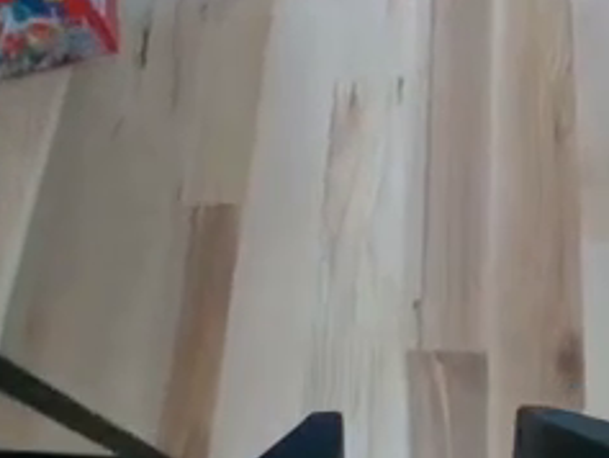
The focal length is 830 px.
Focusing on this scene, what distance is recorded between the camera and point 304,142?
1.523ft

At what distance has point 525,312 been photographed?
0.387 metres

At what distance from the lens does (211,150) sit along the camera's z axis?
0.477 meters

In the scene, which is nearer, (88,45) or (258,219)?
(88,45)

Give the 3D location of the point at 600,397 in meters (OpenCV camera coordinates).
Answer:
(0.132, 0.075, 0.360)

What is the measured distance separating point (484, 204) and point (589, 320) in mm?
80

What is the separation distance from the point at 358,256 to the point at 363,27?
0.149 m

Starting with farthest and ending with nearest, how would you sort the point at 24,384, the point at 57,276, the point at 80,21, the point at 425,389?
the point at 57,276
the point at 425,389
the point at 80,21
the point at 24,384

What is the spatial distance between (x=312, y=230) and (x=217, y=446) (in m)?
0.121

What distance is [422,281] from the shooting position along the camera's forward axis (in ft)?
1.336

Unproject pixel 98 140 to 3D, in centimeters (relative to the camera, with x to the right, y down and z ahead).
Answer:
(-11.9, -5.1, 49.9)

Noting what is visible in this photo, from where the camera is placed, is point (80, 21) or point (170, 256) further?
point (170, 256)

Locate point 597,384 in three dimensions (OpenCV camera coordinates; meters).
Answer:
(0.132, 0.070, 0.363)

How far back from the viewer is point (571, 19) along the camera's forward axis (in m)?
0.464

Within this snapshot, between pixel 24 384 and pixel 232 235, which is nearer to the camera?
pixel 24 384

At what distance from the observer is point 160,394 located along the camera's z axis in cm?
41.0

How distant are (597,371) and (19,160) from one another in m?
0.257

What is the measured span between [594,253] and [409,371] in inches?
4.17

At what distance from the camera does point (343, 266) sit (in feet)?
1.384

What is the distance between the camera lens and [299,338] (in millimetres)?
408

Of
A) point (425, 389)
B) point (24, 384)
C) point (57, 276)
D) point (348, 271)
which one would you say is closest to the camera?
point (24, 384)

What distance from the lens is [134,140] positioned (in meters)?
0.492
